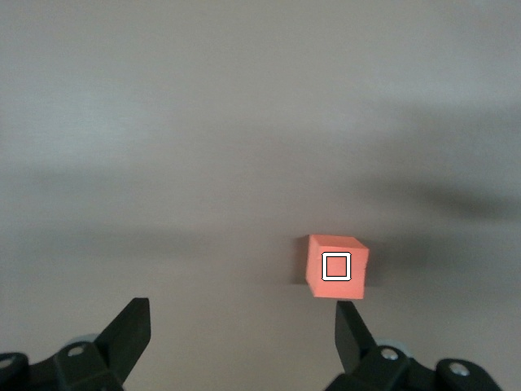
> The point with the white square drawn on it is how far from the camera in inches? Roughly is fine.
15 inches
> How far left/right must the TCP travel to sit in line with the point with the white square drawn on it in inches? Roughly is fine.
Right by 4 inches
